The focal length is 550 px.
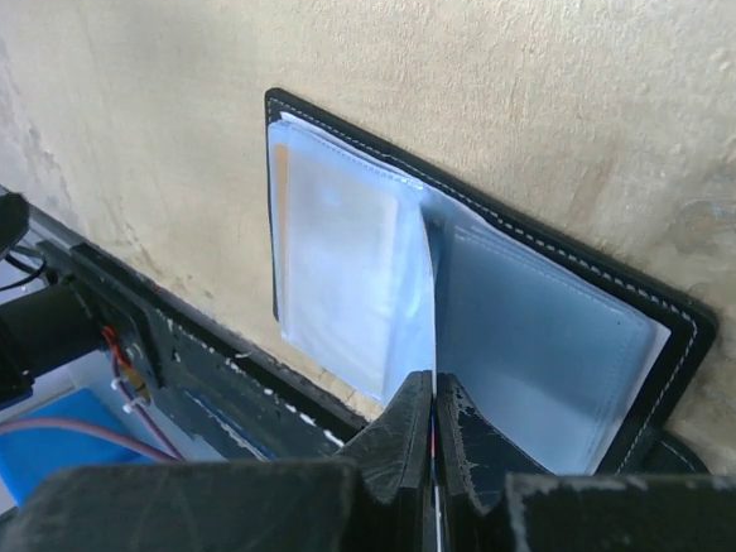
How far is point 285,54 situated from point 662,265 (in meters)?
0.13

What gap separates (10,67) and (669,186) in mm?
438

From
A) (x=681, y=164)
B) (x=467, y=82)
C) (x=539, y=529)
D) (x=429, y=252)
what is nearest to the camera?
(x=539, y=529)

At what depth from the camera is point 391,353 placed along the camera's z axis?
0.19m

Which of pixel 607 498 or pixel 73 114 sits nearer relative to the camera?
pixel 607 498

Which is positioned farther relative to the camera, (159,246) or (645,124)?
(159,246)

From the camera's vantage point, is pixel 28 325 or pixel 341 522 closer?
pixel 341 522

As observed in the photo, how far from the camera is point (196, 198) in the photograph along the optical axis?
27.9cm

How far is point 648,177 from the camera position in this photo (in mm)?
110

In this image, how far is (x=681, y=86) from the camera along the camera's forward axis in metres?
0.10

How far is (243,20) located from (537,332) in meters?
0.14

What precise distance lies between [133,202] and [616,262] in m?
0.30

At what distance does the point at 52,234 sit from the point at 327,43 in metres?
0.43

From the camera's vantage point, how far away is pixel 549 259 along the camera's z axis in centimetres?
13.2

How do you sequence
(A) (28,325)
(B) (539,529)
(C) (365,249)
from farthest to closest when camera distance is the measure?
(A) (28,325) > (C) (365,249) > (B) (539,529)

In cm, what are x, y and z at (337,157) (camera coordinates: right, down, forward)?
(-0.9, -3.6, 17.2)

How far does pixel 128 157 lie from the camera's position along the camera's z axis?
1.055 ft

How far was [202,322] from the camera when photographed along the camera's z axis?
1.191 ft

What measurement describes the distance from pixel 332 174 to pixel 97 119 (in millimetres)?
213

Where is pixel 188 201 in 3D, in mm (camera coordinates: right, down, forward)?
(-87, -37, 287)

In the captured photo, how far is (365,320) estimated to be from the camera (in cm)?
19.5

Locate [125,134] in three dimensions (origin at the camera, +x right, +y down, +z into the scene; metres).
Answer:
(-0.126, -0.074, 0.309)

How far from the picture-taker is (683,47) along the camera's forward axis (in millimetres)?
96
